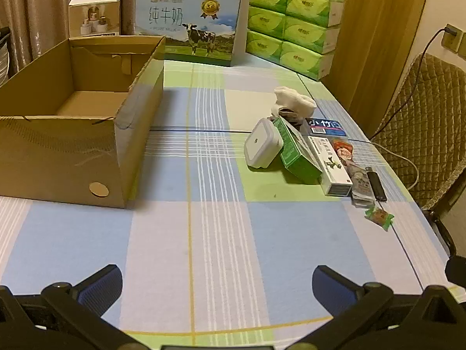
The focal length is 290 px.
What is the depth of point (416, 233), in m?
0.379
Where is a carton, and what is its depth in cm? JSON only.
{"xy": [70, 121], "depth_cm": 26.0}
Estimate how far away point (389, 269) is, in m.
0.328
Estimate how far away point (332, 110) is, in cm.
63.5
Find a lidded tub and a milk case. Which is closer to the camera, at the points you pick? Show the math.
Lidded tub: pixel (262, 148), depth ≈ 41.3 cm
Milk case: pixel (189, 25), depth ≈ 66.3 cm
Compare the depths: 41.3 < 66.3
Closer: lidded tub
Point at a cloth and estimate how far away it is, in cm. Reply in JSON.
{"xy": [294, 99], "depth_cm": 49.0}
